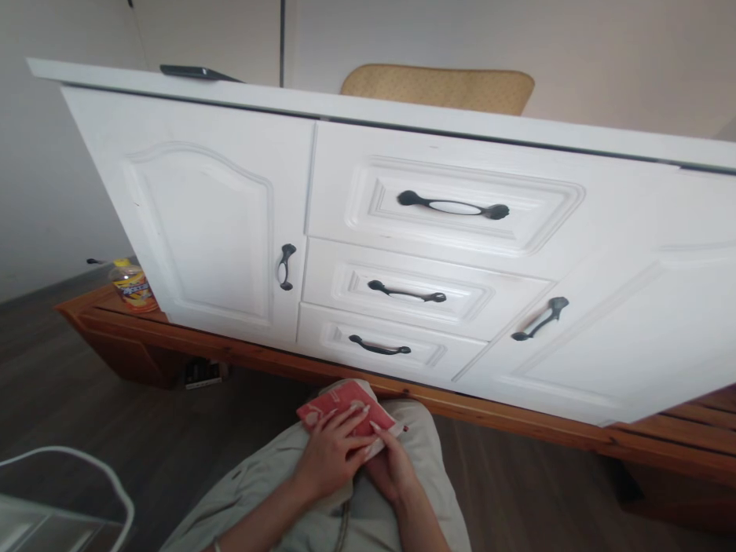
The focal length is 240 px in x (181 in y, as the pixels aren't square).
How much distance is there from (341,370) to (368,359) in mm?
101

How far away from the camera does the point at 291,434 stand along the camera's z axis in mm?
463

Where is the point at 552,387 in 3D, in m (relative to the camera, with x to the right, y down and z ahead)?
(0.409, 0.331, 0.593)

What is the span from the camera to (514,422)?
2.225 feet

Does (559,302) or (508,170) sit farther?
(559,302)

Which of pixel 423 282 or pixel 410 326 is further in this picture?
pixel 410 326

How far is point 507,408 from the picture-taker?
67.8 centimetres

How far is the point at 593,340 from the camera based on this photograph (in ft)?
1.571

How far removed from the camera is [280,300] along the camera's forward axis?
53.2cm

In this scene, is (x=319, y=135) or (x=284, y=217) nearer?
(x=319, y=135)

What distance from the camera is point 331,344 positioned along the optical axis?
0.614m

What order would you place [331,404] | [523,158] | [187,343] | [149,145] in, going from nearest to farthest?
[523,158]
[149,145]
[331,404]
[187,343]

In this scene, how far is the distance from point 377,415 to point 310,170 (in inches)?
23.00

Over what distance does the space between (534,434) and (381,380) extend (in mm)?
442

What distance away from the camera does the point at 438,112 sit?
0.859 ft

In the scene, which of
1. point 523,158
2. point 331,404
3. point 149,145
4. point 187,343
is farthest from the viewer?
point 187,343

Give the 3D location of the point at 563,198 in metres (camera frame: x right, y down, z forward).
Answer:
(0.229, -0.121, 0.308)

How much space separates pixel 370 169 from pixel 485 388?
0.710 metres

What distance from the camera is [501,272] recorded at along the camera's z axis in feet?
1.302

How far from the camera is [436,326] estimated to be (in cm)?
50.6

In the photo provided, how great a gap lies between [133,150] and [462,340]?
73.8 cm

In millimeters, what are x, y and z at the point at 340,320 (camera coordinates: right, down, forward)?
(-65, 133, 544)

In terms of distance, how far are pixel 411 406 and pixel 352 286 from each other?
0.456 m
